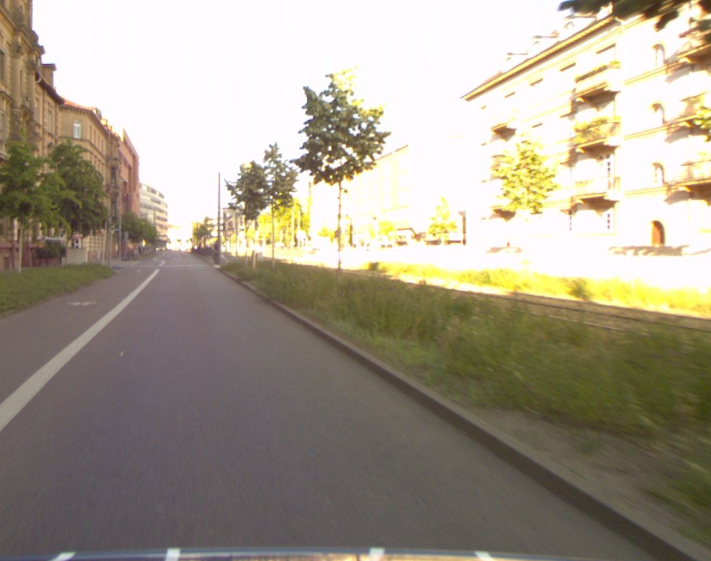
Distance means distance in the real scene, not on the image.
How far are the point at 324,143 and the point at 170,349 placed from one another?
637cm

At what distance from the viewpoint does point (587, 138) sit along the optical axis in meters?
42.4

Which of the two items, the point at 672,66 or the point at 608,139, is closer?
the point at 672,66

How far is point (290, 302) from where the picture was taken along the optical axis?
1385 cm

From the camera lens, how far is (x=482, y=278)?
87.2 ft

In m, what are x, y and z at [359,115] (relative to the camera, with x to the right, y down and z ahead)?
(-0.10, -3.63, 13.65)

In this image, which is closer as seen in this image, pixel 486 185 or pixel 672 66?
pixel 672 66

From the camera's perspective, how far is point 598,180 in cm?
4286

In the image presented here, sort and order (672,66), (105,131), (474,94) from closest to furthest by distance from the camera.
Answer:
(672,66)
(474,94)
(105,131)

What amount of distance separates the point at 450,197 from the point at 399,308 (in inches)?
2933

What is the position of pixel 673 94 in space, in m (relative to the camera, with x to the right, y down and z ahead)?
(15.21, -9.71, 36.93)

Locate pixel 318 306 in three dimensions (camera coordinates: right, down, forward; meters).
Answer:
(-1.05, 0.61, 14.65)

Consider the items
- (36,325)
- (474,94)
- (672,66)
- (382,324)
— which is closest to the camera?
(382,324)

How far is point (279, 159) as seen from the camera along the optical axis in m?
23.5

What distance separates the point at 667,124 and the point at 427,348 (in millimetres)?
32451

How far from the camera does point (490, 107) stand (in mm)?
55134

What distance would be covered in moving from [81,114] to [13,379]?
5841 centimetres

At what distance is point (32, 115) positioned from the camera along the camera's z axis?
34.4 meters

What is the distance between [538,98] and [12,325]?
44.6 m

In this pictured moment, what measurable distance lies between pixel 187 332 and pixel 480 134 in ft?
163

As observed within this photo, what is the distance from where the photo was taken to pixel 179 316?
1381 cm

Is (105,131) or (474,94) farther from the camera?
(105,131)

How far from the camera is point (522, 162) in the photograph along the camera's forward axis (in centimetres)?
2645
